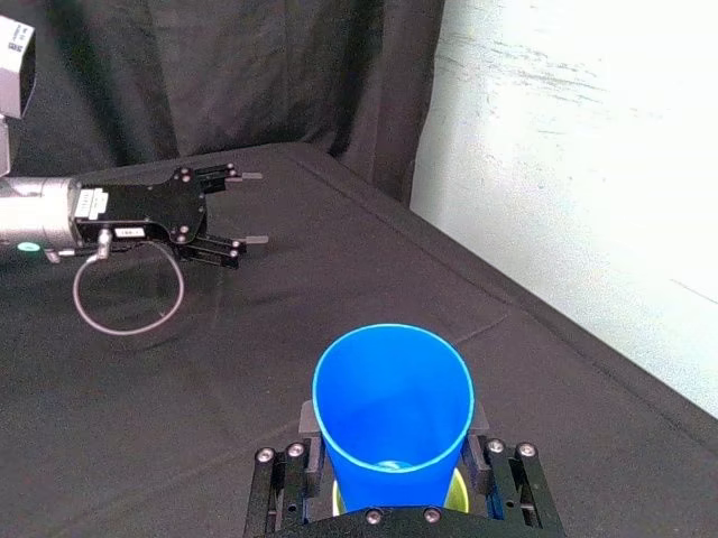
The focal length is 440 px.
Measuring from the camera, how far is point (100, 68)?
66.4 cm

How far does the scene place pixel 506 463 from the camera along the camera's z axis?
0.494 feet

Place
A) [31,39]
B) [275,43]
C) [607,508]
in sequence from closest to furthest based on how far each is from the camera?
[31,39] < [607,508] < [275,43]

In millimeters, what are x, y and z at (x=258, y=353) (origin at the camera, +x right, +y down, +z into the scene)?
(-96, 71, 403)

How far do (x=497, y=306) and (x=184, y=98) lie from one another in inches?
24.08

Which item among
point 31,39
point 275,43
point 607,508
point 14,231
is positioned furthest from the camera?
point 275,43

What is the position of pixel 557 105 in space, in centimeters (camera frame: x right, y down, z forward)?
(30.5, -26.8, 69.1)

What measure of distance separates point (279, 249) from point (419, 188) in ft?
1.930

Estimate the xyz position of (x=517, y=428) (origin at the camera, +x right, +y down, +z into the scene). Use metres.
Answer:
(0.121, 0.120, 0.346)

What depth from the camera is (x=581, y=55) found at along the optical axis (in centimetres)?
63.5

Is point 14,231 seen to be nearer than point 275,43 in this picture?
Yes

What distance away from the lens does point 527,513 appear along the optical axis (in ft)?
0.459

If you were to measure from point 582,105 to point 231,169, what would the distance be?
533 millimetres

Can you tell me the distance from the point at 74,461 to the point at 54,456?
0.017 meters

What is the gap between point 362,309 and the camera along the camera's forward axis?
45.9 cm

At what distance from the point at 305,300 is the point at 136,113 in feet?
1.645

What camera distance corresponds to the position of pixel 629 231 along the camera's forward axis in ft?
2.097

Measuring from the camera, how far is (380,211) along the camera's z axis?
2.095 feet

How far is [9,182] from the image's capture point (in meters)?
0.329

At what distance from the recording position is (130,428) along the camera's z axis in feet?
1.096

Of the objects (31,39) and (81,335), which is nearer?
(31,39)

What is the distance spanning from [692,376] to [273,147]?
77.1cm

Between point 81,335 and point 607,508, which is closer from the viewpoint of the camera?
point 607,508
